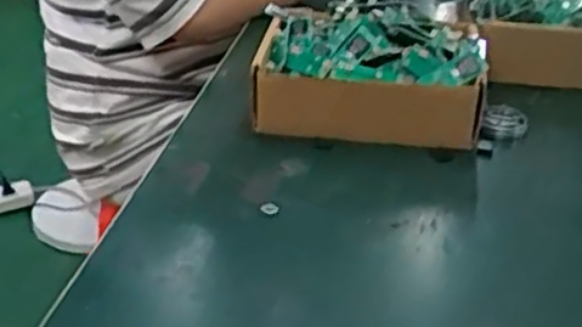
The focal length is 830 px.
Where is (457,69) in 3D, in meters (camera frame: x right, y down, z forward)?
(0.117, -0.066, 0.588)

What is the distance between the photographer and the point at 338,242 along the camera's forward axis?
51.3 cm

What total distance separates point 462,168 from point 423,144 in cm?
3.3

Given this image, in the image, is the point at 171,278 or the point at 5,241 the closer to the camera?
the point at 171,278

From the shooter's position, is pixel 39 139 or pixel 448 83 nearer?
pixel 448 83

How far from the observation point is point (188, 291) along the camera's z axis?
1.556 ft

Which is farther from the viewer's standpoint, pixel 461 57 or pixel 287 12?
pixel 287 12

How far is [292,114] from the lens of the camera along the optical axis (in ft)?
2.00

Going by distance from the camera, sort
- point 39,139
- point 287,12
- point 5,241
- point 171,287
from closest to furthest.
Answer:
point 171,287
point 287,12
point 5,241
point 39,139

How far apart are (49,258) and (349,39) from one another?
116.5cm

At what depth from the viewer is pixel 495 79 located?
0.70 m

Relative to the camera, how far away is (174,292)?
47.3 centimetres

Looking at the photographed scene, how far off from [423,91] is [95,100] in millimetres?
492

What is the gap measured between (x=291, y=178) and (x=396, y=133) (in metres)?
0.09

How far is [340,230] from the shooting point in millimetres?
522

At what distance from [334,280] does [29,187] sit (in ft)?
4.57

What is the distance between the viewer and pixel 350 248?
0.51 meters

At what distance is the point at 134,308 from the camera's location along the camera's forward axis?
0.46 meters

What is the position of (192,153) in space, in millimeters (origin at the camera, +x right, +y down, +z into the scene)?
(-70, -7, 591)

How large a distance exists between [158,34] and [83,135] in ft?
0.62

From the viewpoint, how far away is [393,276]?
18.91 inches

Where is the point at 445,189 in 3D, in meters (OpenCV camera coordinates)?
(0.104, 0.017, 0.563)

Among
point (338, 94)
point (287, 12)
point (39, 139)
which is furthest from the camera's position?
point (39, 139)
